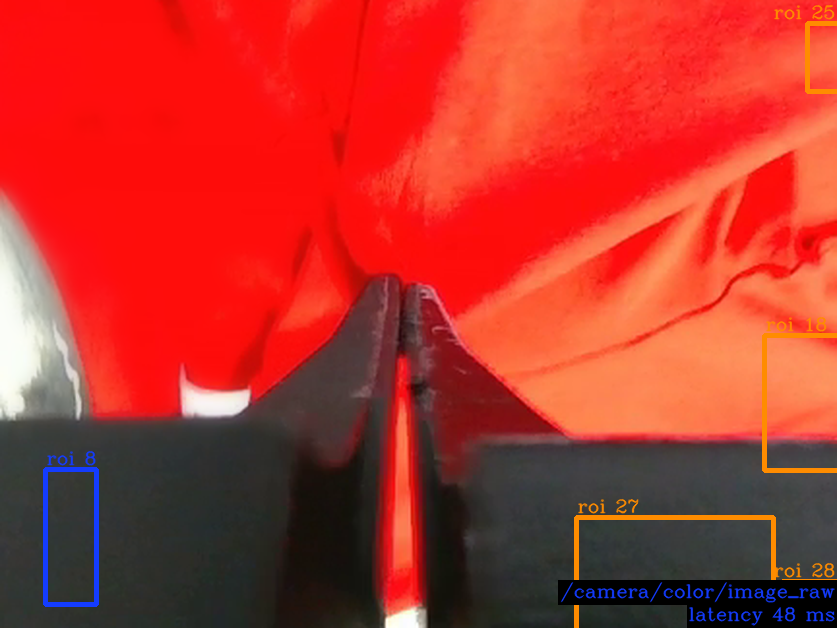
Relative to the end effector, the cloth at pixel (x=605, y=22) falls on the right.
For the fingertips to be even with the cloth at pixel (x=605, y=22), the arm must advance 8.1 centimeters.
